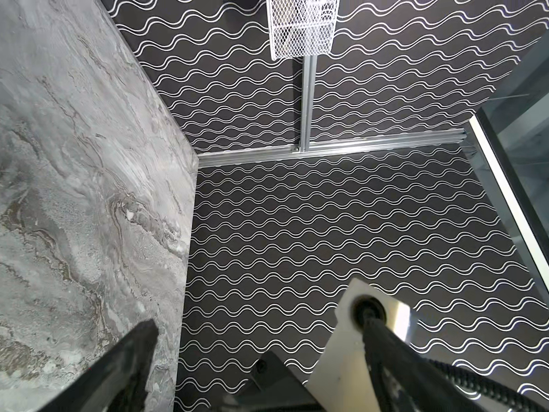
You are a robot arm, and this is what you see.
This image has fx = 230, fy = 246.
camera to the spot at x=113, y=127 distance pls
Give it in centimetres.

Maybe 40.5 cm.

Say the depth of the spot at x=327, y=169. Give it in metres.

Depth: 0.833 m.

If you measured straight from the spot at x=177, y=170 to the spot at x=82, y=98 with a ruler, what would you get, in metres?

That's roughly 0.324 m.

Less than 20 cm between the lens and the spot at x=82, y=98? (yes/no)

No

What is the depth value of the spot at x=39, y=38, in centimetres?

Roughly 27.4 cm from the viewpoint.

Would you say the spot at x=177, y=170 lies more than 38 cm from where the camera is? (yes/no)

Yes

